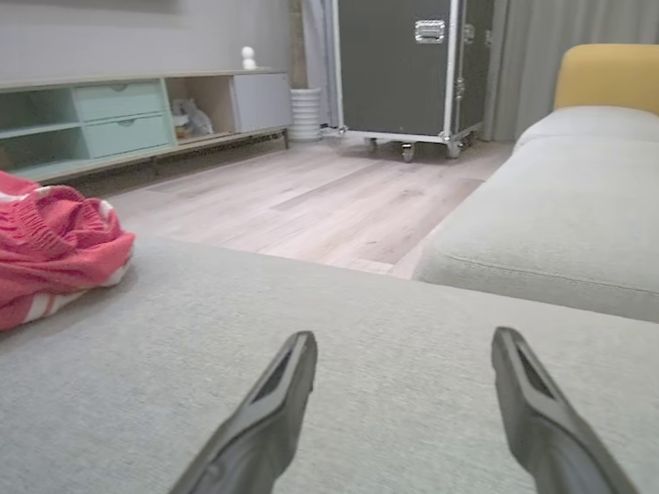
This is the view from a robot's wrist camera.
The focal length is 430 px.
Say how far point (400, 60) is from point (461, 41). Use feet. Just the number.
1.1

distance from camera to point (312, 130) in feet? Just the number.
11.1

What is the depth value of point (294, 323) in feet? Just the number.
1.1

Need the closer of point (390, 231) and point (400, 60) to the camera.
point (390, 231)

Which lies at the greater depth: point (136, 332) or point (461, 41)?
point (461, 41)

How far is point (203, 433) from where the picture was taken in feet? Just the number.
0.8

